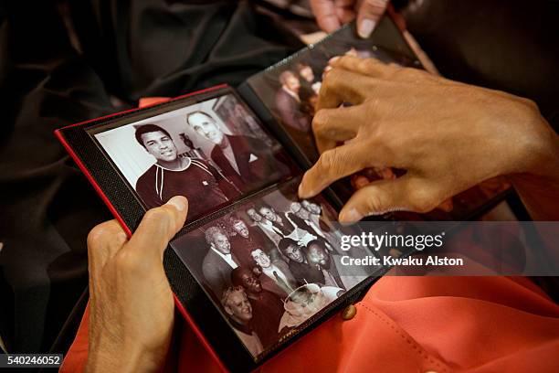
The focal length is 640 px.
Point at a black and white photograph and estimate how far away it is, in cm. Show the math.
Pixel: (197, 155)
Edges: (108, 155), (287, 155)
Span in the image = 287 - 108 = 179 px
Physical span ~ 15.3 cm
Depth = focal length * physical span / span in the image = 640 * 15.3 / 179 = 54.7 cm
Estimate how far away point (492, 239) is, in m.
0.623
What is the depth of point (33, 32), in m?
0.660
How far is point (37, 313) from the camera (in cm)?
54.3
